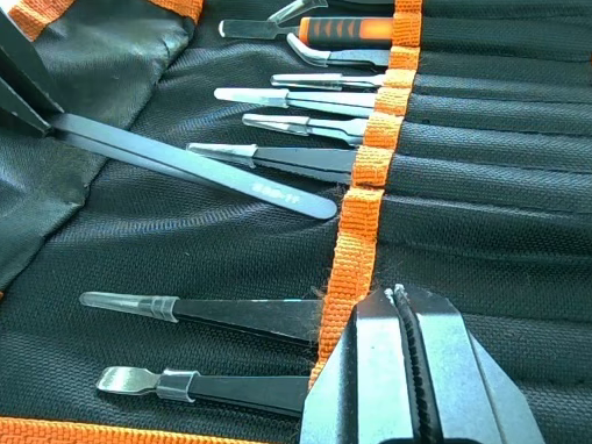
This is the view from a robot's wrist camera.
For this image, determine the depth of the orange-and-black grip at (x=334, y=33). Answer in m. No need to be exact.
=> I'd say 0.16 m.
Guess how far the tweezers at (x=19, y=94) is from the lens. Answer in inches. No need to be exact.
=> I'd say 5 in.
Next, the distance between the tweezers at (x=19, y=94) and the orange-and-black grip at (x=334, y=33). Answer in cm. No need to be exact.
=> I get 10 cm.
